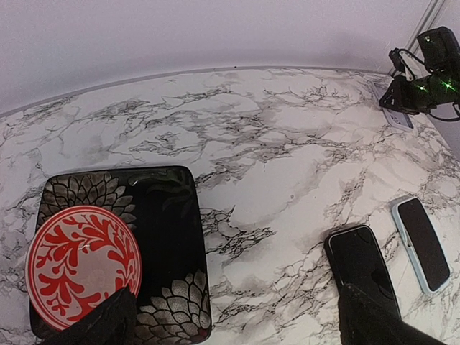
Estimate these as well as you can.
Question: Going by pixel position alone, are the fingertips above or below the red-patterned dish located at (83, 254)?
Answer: below

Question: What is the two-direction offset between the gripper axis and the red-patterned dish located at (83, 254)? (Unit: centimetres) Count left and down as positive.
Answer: (+15.4, +6.9)

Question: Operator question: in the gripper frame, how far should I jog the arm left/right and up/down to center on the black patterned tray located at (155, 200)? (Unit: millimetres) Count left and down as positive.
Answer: (+91, +48)

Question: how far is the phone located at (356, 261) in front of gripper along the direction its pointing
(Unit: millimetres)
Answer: 129

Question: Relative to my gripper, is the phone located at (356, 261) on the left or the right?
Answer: right

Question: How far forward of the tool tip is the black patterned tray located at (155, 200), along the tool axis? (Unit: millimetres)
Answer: 167

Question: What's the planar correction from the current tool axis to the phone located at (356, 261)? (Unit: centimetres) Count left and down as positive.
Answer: (-14.7, +11.3)

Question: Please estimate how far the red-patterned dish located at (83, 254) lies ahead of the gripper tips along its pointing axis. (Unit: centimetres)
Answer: 9.1

